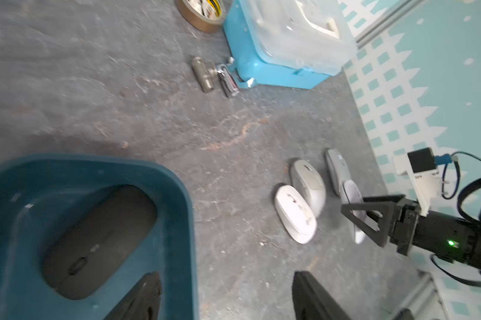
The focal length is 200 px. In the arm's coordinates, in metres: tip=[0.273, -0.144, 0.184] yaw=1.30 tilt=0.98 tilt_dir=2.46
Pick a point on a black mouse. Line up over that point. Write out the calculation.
Black mouse: at (96, 244)
Spot straight below the gripper: (146, 271)
Error right in the image: about -0.055 m
Error up in the image: about 0.023 m
Image right, in the arm's axes = (cos(yaw), sin(yaw)) = (cos(1.30), sin(1.30)) = (0.267, 0.964)
Image up, in the arm's axes = (-sin(yaw), cos(yaw)) = (-0.964, 0.267)
Move = error right * image right + error up * image up = -0.055 * (0.267, 0.964) + 0.023 * (-0.964, 0.267) = (-0.037, -0.047) m
New position = tip + move = (0.273, -0.144) + (-0.037, -0.047) = (0.236, -0.191) m
Length of the move = sqrt((-0.037)^2 + (-0.047)^2) = 0.060 m
Already lined up (within 0.02 m)? 0.060 >= 0.02, so no
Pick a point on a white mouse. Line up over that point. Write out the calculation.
White mouse: at (294, 210)
Spot straight below the gripper: (146, 271)
Error right in the image: about 0.223 m
Error up in the image: about 0.084 m
Image right, in the arm's axes = (cos(yaw), sin(yaw)) = (cos(1.30), sin(1.30)) = (0.267, 0.964)
Image up, in the arm's axes = (-sin(yaw), cos(yaw)) = (-0.964, 0.267)
Move = error right * image right + error up * image up = 0.223 * (0.267, 0.964) + 0.084 * (-0.964, 0.267) = (-0.021, 0.237) m
New position = tip + move = (0.273, -0.144) + (-0.021, 0.237) = (0.252, 0.093) m
Length of the move = sqrt((-0.021)^2 + 0.237^2) = 0.238 m
Already lined up (within 0.02 m)? 0.238 >= 0.02, so no
